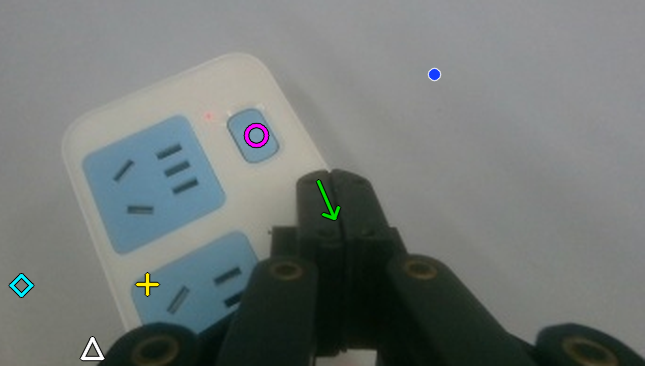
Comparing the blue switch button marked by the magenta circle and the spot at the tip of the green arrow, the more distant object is the blue switch button marked by the magenta circle.
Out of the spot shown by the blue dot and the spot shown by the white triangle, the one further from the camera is the spot shown by the blue dot.
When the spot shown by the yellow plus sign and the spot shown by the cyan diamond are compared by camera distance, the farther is the spot shown by the cyan diamond.
